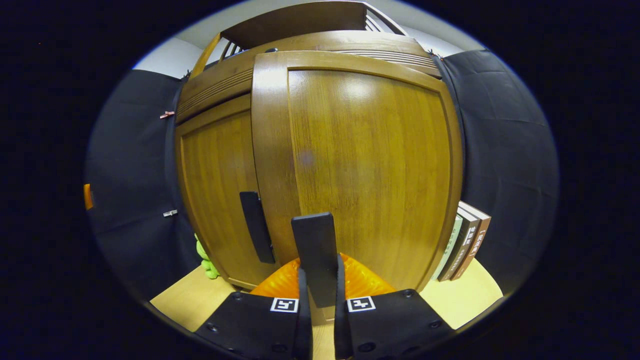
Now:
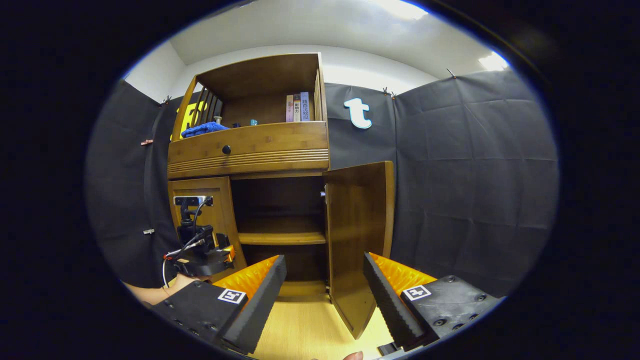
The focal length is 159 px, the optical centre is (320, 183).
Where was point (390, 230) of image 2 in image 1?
moved
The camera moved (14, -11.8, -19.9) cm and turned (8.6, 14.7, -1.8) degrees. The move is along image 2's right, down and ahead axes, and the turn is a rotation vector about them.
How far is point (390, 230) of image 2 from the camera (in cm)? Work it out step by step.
Match in image 1: it moved, so can't triangulate
Estimated depth ~ 15.9 cm
